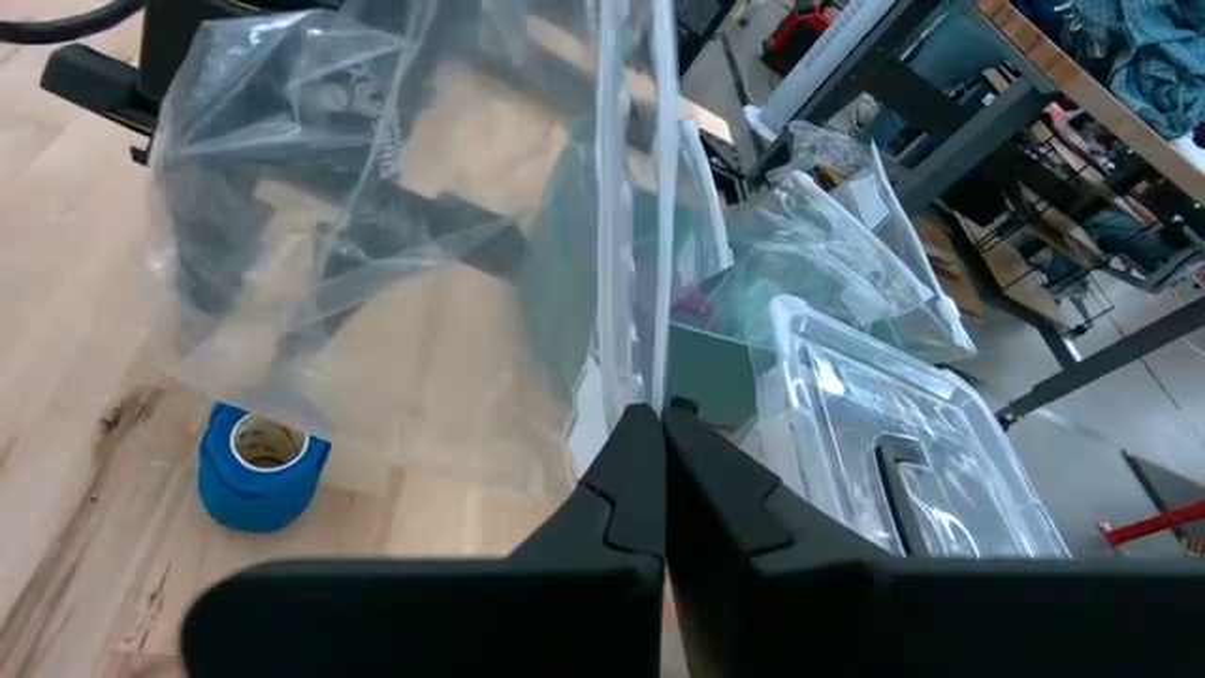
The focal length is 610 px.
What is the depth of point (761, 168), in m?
1.98
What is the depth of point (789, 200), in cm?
52.0
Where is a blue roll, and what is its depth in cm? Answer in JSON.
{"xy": [257, 492], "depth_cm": 25.3}
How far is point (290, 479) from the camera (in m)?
0.26
